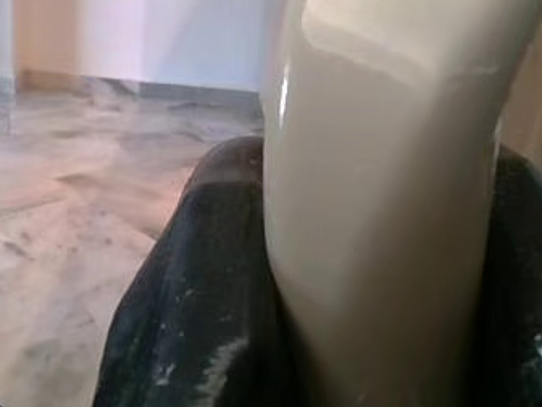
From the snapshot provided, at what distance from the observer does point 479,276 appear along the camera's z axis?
0.061 metres

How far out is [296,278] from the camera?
0.062 m

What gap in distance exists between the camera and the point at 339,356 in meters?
0.063

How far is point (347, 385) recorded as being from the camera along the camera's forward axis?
64 millimetres

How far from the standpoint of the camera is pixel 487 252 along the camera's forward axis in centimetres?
6.4
